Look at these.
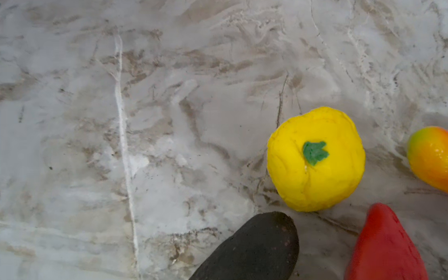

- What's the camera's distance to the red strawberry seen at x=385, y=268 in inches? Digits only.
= 5.6
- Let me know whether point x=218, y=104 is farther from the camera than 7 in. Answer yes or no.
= yes
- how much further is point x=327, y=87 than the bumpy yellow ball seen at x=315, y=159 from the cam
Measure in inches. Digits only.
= 3.1
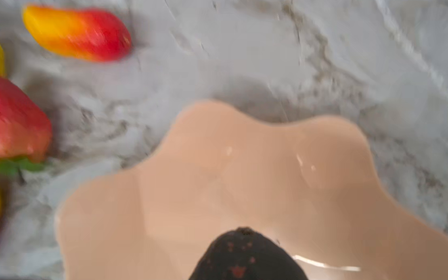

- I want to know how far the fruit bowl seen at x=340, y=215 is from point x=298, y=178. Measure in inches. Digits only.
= 1.5
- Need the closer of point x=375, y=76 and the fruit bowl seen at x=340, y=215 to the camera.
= fruit bowl seen at x=340, y=215
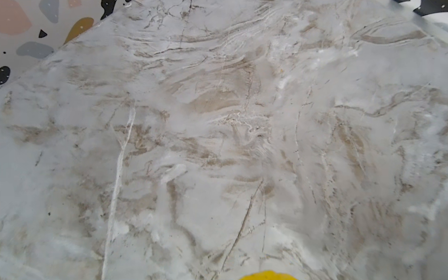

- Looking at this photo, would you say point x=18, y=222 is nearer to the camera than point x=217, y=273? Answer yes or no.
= no
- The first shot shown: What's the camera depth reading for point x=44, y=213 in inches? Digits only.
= 9.7
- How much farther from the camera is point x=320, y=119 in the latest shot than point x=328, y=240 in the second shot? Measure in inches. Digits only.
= 4.2
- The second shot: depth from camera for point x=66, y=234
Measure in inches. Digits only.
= 6.8
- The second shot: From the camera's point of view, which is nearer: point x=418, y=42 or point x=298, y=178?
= point x=298, y=178
